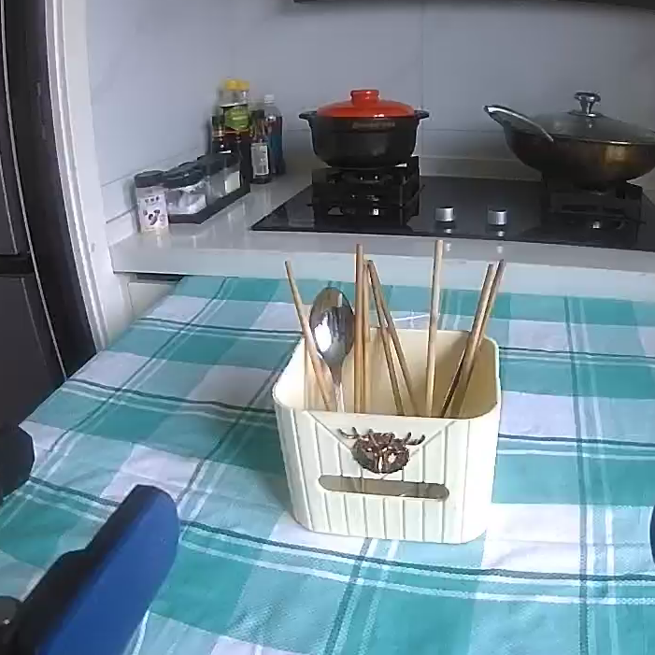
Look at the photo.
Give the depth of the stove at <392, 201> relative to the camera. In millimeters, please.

1068

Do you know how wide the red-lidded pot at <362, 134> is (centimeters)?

20.4

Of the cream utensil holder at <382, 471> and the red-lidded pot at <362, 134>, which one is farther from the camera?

red-lidded pot

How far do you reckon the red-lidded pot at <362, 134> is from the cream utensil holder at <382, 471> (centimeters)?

76.6

